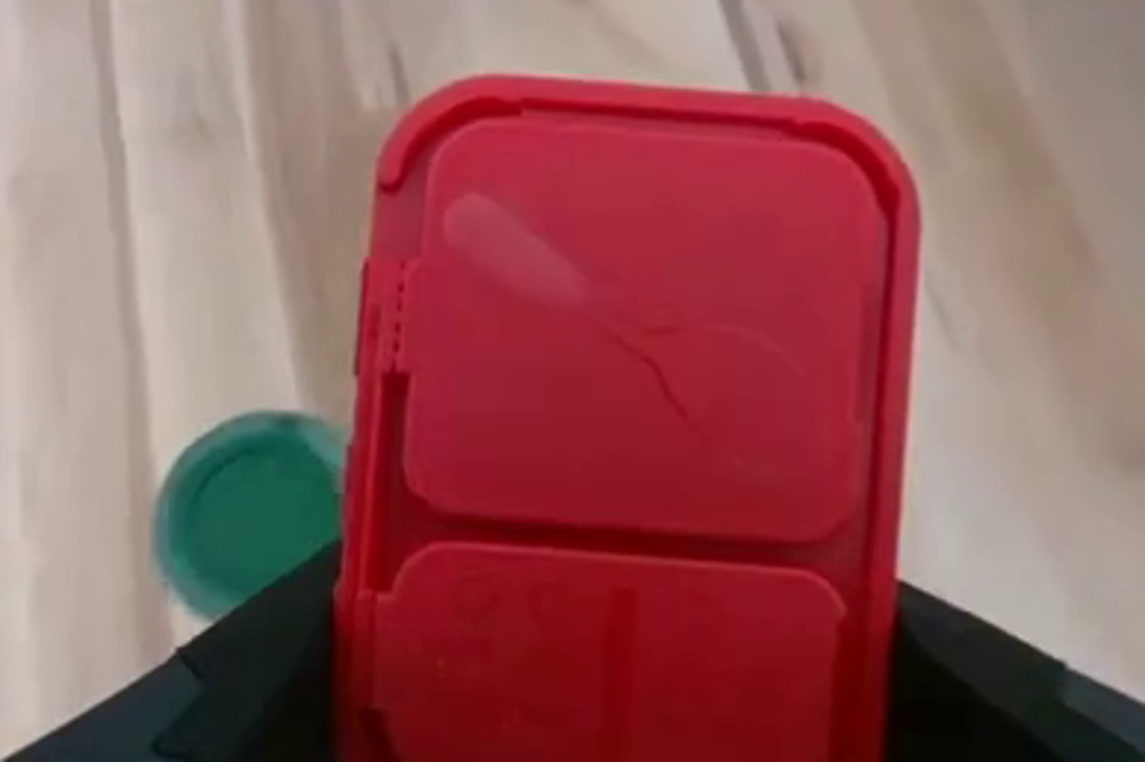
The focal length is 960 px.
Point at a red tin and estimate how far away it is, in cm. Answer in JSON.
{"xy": [618, 456], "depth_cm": 7.9}
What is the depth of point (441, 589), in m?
0.079
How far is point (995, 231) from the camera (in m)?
0.311
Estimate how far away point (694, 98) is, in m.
0.083
